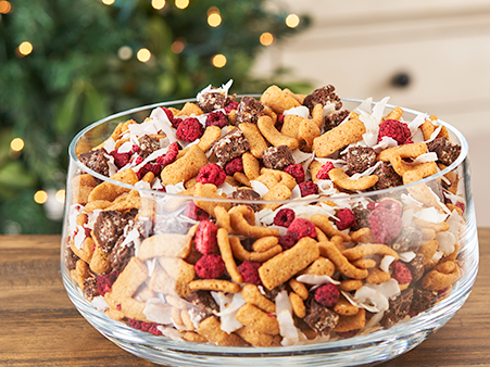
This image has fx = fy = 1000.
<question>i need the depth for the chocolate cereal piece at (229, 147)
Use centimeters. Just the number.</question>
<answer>55.5</answer>
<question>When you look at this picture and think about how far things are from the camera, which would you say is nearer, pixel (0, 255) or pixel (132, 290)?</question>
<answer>pixel (132, 290)</answer>
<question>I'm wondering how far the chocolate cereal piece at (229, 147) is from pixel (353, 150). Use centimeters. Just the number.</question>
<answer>6.8</answer>
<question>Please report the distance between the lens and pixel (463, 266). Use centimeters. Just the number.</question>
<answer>53.4</answer>
